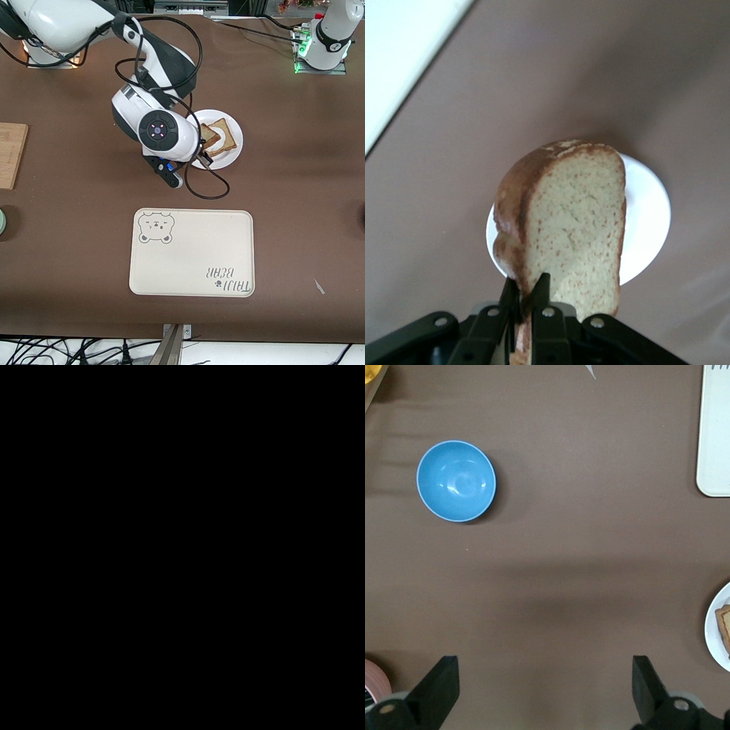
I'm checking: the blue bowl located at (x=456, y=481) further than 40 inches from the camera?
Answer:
no
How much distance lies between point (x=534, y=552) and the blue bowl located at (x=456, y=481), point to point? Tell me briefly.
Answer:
Looks like 7.7 inches.
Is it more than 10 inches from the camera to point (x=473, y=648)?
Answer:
yes
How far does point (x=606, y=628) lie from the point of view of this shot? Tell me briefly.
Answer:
23.0 inches from the camera.
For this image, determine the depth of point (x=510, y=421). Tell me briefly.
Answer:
Its depth is about 21.2 inches.
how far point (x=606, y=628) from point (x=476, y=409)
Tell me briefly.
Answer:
It's about 19.0 inches.
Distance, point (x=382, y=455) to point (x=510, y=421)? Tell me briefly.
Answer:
Just about 9.7 inches.
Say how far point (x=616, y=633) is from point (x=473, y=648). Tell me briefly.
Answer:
That's roughly 11.6 inches.
